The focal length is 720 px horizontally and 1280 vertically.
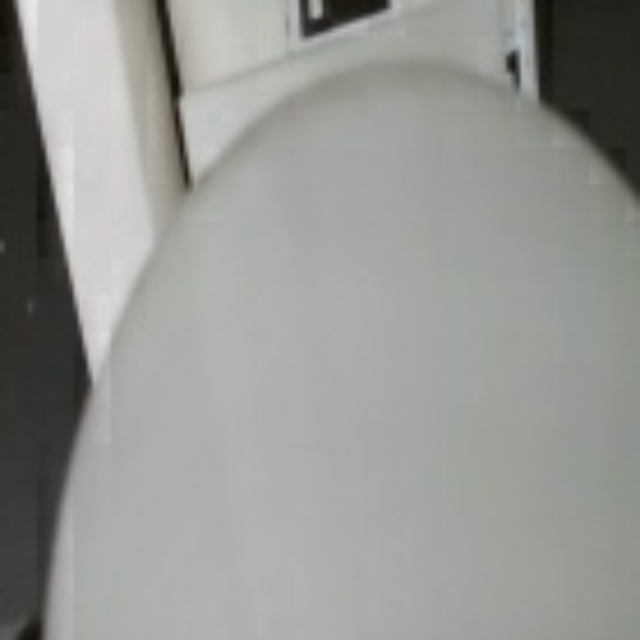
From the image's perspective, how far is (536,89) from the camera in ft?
0.59

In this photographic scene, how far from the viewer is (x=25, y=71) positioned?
0.19 m

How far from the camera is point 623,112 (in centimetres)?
18.3

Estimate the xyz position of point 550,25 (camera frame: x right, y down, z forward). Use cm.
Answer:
(5.7, -4.1, 17.9)

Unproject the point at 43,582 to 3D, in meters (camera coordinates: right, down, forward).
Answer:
(-0.083, 0.044, 0.222)

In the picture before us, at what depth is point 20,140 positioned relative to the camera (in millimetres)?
192

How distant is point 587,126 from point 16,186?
0.490ft

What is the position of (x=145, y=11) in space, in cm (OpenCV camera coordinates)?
(-4.1, -4.1, 17.3)

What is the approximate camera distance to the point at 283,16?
170 mm

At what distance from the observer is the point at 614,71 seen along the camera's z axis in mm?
181

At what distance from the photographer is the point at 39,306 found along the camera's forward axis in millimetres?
202

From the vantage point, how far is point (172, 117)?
0.615 feet

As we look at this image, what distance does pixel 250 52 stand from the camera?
0.567ft
